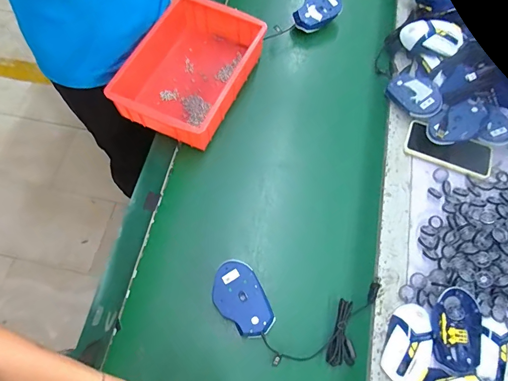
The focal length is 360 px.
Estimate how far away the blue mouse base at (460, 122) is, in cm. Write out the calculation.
Endpoints: (426, 136), (488, 111)
Real size ≈ 12.6 cm
Size in the image = √((488 - 426)² + (136 - 111)²) = 67 px
Depth = focal length · real size / size in the image = 360 · 12.6 / 67 = 67.7 cm
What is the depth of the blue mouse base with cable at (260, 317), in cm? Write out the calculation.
Endpoints: (213, 280), (372, 304)
Real size ≈ 25.3 cm
Size in the image = √((372 - 213)² + (304 - 280)²) = 161 px
Depth = focal length · real size / size in the image = 360 · 25.3 / 161 = 56.6 cm
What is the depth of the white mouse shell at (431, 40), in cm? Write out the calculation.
Endpoints: (398, 34), (464, 40)
Real size ≈ 13.7 cm
Size in the image = √((464 - 398)² + (40 - 34)²) = 66 px
Depth = focal length · real size / size in the image = 360 · 13.7 / 66 = 74.7 cm
